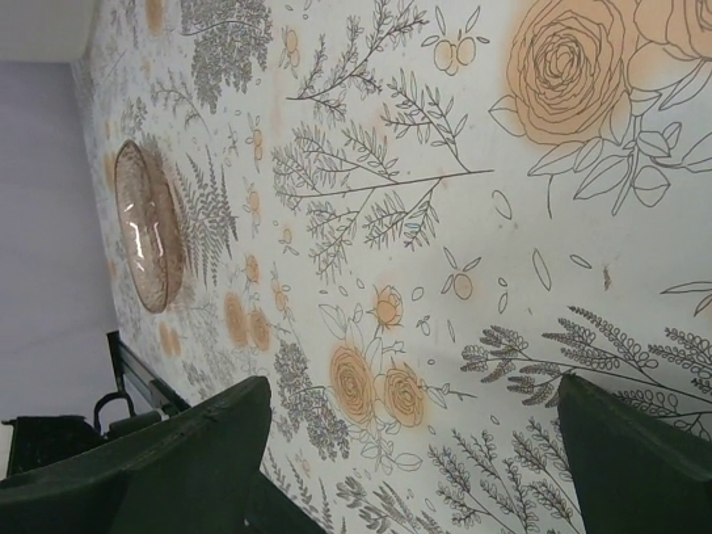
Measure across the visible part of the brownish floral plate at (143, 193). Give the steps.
Real size ~ 13.8 cm
Edge pixels: (132, 141), (165, 306)
Apparent size = sqrt((165 - 132)**2 + (306 - 141)**2) = 168 px
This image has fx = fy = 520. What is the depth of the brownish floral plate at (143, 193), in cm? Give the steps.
Distance from the camera = focal length * real size / apparent size = 520 * 13.8 / 168 = 42.7 cm
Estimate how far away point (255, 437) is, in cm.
13.3
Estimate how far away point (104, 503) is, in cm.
7.0
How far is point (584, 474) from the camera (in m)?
0.13
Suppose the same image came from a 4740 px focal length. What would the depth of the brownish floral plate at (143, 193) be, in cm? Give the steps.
Distance from the camera = focal length * real size / apparent size = 4740 * 13.8 / 168 = 389.4 cm
